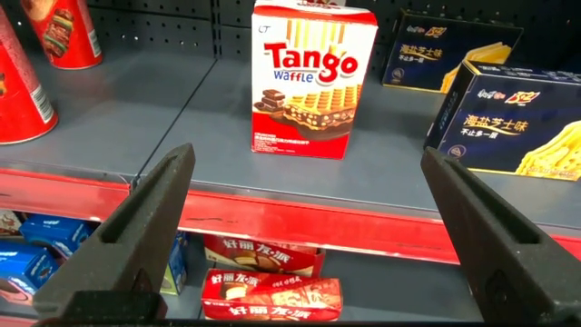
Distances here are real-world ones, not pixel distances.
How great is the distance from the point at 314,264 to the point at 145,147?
0.391 metres

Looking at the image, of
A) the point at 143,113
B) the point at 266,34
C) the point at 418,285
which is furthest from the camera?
the point at 418,285

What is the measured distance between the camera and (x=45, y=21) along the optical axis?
1.230 feet

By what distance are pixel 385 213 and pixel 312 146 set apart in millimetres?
94

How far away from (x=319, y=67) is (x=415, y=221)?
0.513ft

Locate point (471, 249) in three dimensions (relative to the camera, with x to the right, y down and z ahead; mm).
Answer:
(55, 26, 89)

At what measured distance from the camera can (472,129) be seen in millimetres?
285

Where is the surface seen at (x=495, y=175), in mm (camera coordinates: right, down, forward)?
(218, 13, 312)

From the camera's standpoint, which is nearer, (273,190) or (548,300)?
(548,300)

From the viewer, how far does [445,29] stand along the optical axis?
398mm

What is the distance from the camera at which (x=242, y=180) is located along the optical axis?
0.907ft

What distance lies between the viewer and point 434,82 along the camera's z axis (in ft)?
1.468

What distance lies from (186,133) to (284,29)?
0.531 ft

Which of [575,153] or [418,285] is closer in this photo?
[575,153]

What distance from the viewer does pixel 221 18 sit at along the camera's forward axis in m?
0.441

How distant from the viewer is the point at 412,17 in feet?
1.288

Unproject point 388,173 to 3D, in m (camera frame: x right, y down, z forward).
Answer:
(0.101, 0.011, 0.300)

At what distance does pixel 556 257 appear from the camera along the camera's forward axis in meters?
0.072

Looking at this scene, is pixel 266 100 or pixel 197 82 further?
pixel 197 82

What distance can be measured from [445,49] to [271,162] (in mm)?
309

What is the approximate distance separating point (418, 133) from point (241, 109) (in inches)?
8.69

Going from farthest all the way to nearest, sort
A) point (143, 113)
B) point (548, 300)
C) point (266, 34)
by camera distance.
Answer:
1. point (143, 113)
2. point (266, 34)
3. point (548, 300)

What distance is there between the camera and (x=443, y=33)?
0.401 meters
